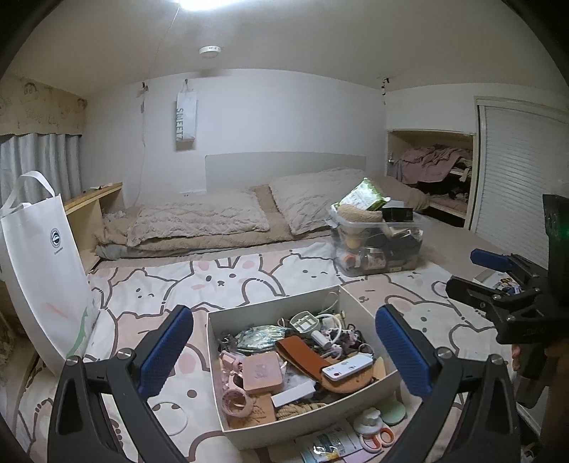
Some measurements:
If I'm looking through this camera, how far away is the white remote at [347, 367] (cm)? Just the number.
30.6
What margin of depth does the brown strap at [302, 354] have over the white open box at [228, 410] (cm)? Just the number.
8.8
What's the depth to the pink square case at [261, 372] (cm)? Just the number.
30.7
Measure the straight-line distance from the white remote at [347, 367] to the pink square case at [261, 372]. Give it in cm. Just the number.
13.9
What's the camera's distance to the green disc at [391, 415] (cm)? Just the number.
25.8
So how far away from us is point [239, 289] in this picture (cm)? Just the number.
67.8
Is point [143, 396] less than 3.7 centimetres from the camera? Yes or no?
no
